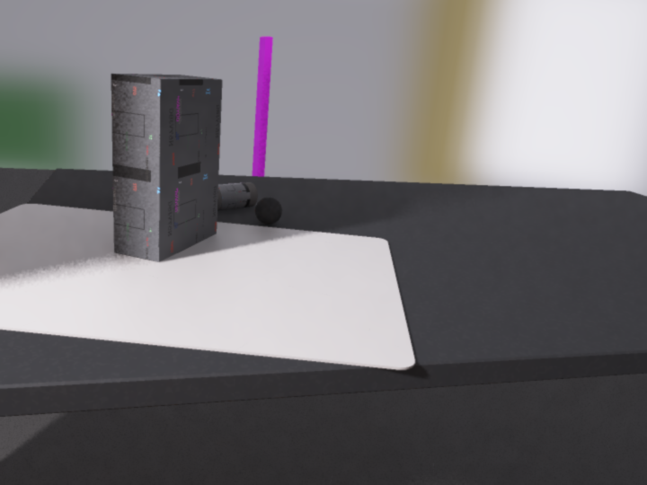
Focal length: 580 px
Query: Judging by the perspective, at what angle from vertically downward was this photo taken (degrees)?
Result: 73°.
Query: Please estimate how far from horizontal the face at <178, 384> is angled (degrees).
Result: 90°.
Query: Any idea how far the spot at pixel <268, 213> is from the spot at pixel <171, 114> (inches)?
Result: 10.1 inches.
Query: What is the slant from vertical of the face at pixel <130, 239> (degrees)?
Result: 0°.
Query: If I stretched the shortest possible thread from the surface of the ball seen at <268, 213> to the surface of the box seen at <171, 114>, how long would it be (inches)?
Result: 3.4 inches.
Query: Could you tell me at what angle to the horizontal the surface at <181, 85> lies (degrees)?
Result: 90°.
